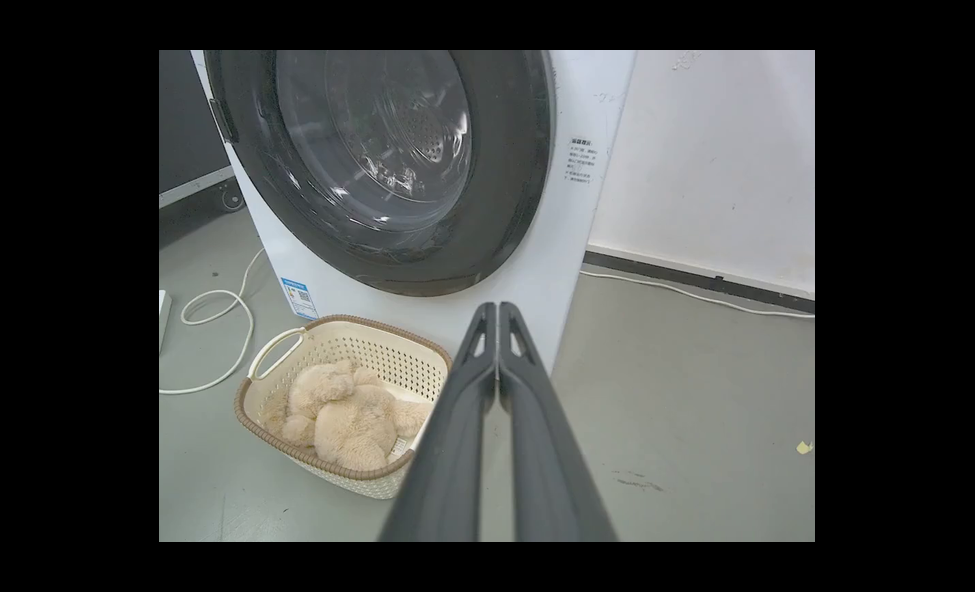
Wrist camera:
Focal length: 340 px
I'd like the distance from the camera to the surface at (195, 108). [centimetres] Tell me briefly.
Close to 98.8 cm.

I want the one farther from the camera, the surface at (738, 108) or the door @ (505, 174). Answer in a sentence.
The surface at (738, 108) lies farther out.

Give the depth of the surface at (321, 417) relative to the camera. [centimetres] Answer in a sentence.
That's 52.2 cm.

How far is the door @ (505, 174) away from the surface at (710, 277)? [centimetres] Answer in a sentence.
It's about 83.8 cm.

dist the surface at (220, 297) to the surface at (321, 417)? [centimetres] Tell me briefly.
Around 60.2 cm, point to point.

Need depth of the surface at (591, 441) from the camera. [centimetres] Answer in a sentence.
I'd say 61.7 cm.

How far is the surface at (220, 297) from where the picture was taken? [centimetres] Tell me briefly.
Around 87.8 cm.

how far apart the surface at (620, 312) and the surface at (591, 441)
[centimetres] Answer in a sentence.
I get 39.0 cm.

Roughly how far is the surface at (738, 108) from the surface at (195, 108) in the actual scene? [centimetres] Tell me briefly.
Somewhere around 148.0 cm.

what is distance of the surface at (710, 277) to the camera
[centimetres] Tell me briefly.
Roughly 93.9 cm.

